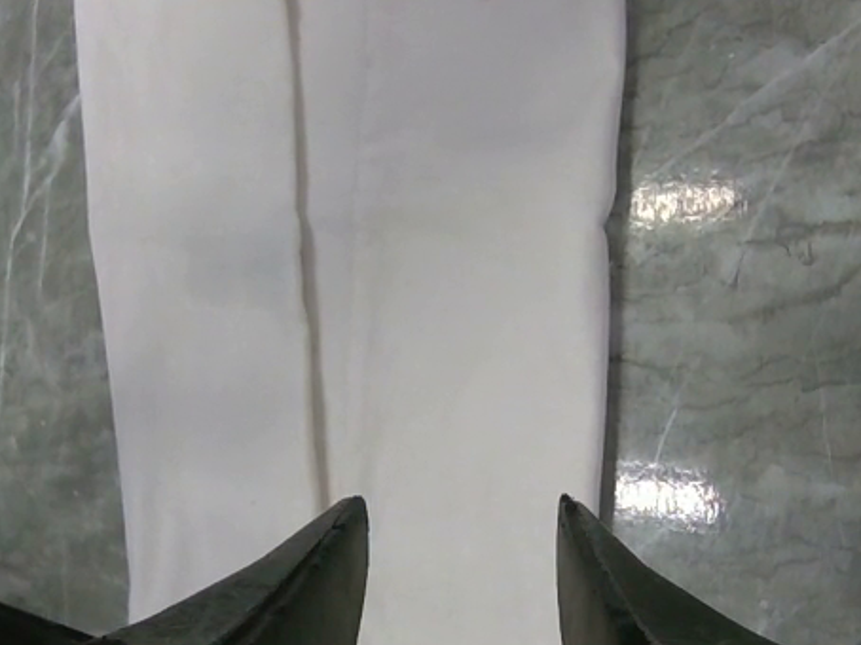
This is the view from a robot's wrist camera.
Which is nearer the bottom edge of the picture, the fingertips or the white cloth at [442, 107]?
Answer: the fingertips
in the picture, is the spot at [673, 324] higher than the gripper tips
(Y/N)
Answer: Y
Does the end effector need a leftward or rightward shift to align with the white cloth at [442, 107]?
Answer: left
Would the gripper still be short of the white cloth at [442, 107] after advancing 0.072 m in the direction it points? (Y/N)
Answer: Y
